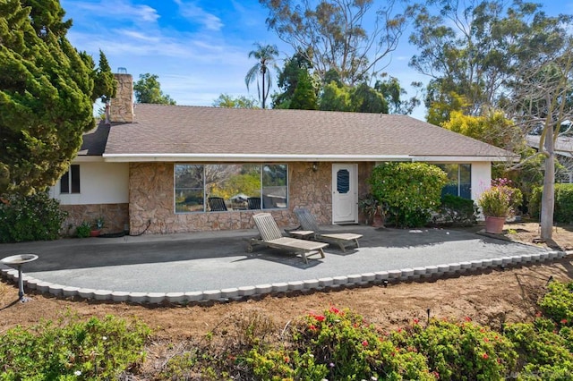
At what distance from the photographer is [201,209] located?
11672 millimetres

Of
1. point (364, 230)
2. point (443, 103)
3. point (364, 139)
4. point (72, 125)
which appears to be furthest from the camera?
point (443, 103)

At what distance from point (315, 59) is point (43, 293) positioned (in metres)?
34.9

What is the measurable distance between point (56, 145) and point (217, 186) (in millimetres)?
4930

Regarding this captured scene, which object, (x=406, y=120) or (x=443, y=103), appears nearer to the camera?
(x=406, y=120)

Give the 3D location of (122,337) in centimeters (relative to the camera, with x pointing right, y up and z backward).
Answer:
(-198, -178, -458)

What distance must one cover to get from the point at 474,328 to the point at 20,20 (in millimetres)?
9612

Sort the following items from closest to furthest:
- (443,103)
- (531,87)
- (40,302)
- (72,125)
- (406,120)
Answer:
(40,302) < (72,125) < (531,87) < (406,120) < (443,103)

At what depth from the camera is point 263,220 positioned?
30.5ft

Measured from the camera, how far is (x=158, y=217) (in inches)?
442

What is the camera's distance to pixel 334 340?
16.0 ft

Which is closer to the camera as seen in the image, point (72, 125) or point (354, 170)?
point (72, 125)

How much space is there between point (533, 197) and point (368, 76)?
2612 centimetres

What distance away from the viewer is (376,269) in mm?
7379

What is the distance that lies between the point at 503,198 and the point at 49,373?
11.6 metres

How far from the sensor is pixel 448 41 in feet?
117

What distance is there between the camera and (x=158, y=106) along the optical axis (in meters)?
15.1

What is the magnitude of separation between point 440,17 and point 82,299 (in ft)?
127

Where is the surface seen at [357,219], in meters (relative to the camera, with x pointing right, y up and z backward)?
(2.54, -1.04, -13.55)

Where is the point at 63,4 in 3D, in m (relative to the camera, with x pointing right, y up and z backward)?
(-5.66, 4.73, -9.62)

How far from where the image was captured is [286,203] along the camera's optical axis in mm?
12586

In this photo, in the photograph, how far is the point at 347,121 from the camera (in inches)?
664

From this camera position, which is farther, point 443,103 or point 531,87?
point 443,103
